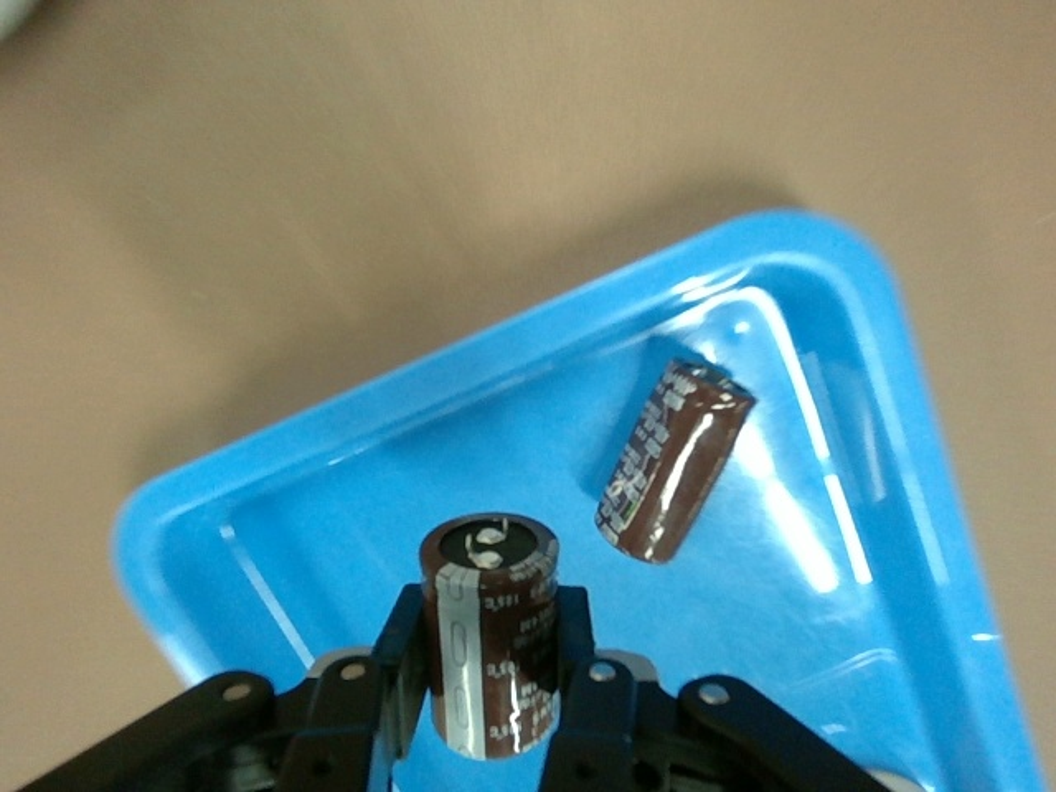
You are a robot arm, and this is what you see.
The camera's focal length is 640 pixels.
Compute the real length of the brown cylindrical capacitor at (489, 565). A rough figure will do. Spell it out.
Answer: two inches
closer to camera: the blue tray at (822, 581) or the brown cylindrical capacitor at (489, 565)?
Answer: the brown cylindrical capacitor
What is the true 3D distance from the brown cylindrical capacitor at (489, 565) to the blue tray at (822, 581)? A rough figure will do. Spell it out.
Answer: six inches
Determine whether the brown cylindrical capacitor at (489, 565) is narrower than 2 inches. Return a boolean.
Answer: true
